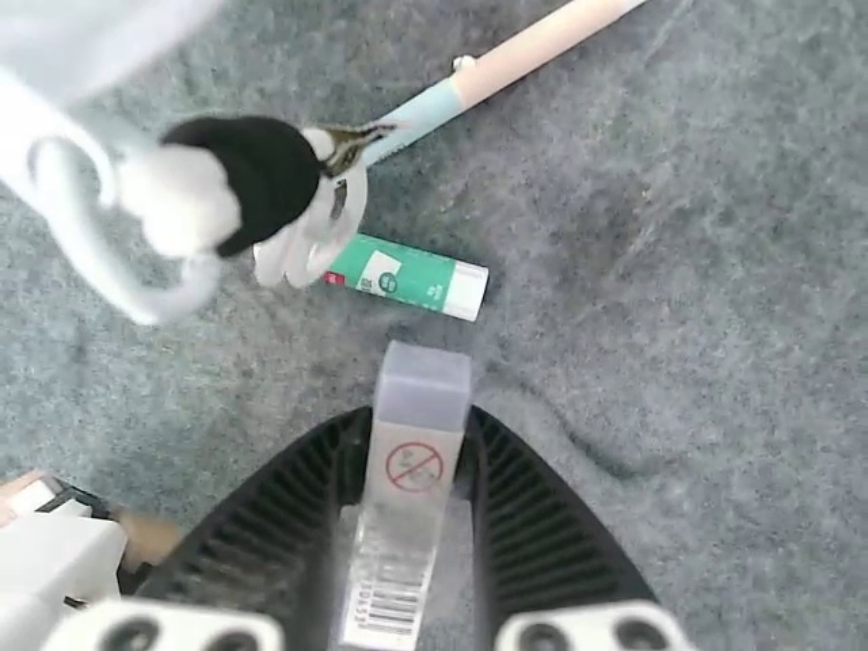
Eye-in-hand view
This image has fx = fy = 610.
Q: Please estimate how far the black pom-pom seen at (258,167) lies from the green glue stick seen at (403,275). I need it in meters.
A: 0.099
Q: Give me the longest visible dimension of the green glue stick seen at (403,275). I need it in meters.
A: 0.052
